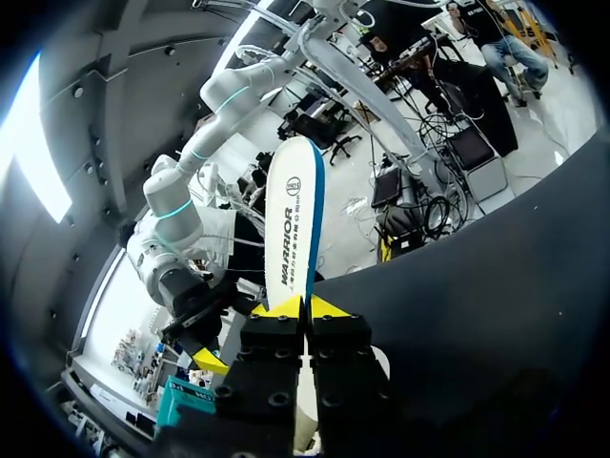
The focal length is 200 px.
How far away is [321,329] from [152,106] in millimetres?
4233

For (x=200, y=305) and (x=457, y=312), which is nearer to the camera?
(x=457, y=312)

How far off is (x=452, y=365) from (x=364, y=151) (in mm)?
2767

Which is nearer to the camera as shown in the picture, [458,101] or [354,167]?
[458,101]

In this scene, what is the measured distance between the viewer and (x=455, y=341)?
13.2cm

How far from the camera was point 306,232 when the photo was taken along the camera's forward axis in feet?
0.362

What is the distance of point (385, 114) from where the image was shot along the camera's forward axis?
0.739 meters

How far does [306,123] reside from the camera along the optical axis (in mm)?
2716

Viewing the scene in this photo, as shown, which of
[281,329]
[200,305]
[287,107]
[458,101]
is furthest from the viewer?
[287,107]

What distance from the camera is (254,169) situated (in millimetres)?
4856

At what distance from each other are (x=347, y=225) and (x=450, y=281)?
5.632 feet

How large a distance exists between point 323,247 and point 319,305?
1.884 m

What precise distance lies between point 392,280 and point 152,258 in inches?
15.09

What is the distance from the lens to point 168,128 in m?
3.272

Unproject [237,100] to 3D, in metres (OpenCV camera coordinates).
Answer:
(-0.182, -0.327, 0.439)

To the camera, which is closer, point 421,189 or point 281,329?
point 281,329

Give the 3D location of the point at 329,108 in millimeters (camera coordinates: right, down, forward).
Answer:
(455, -2345, 3585)

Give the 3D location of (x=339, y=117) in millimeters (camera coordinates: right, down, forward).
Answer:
(715, -2308, 3904)

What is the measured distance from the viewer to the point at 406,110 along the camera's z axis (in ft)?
7.236

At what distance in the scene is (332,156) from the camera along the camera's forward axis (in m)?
3.240

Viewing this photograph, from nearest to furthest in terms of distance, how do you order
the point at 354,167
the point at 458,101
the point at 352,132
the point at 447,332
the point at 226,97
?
the point at 447,332, the point at 226,97, the point at 458,101, the point at 354,167, the point at 352,132

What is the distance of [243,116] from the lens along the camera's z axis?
1.524 feet

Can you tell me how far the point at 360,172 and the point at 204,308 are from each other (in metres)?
2.336
